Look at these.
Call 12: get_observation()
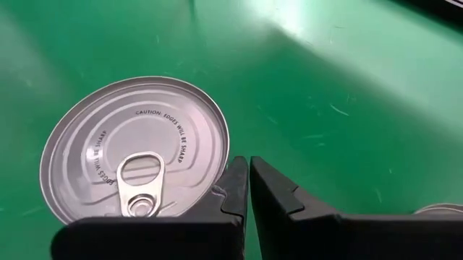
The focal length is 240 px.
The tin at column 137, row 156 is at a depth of 10.7 cm.
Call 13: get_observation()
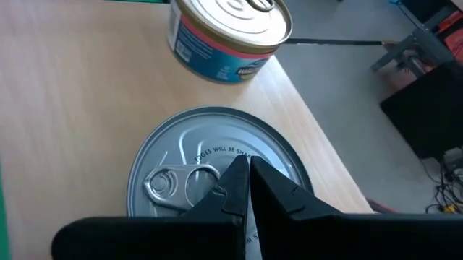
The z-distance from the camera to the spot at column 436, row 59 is 204.2 cm.
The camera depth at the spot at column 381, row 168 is 174.0 cm.
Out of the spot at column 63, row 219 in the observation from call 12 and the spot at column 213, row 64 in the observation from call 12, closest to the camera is the spot at column 63, row 219 in the observation from call 12.
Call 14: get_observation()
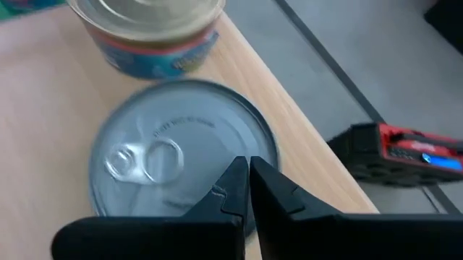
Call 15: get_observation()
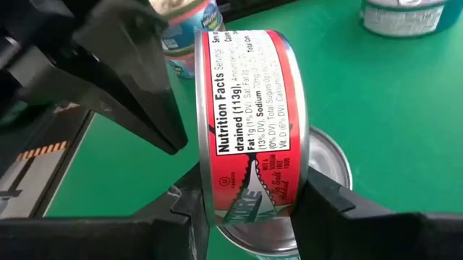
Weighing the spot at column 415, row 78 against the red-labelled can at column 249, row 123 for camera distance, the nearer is the red-labelled can at column 249, row 123.
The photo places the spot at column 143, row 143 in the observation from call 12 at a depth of 11.3 cm.
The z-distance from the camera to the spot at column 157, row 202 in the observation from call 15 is 6.5 cm.
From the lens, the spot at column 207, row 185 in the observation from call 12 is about 10.5 cm away.
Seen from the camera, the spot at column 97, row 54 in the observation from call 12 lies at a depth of 23.2 cm.
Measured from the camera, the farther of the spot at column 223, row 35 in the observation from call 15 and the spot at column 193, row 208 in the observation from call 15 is the spot at column 223, row 35 in the observation from call 15.
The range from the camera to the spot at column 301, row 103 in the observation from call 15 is 7.3 cm.
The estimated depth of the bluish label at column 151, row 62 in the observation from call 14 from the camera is 13.2 cm.
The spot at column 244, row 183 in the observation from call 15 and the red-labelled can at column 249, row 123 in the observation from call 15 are 1.9 cm apart.
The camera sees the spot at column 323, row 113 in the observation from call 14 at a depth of 139.2 cm.
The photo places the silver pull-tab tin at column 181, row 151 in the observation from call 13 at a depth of 12.8 cm.
